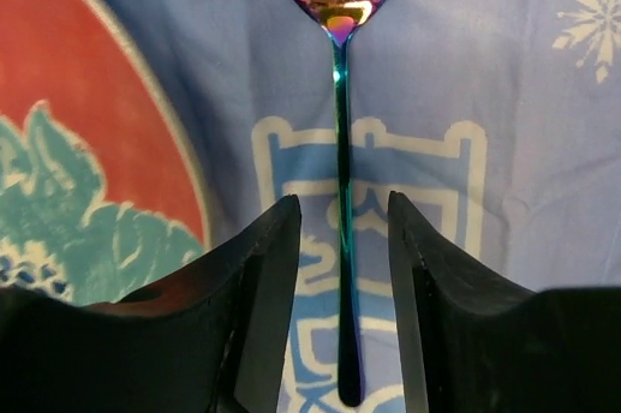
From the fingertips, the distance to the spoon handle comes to 0.084 m.
